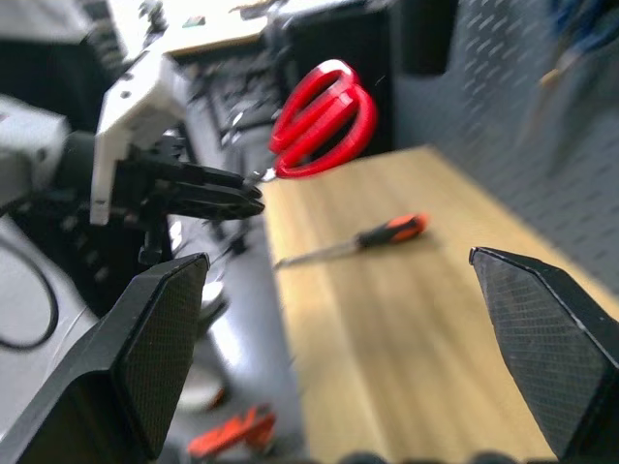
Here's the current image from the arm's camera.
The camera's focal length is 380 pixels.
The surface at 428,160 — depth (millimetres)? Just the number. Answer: 586
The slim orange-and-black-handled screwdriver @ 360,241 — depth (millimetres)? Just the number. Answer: 440
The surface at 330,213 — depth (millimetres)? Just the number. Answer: 516
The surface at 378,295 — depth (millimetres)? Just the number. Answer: 378
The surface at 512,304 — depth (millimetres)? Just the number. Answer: 84
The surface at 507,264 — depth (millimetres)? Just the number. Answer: 87
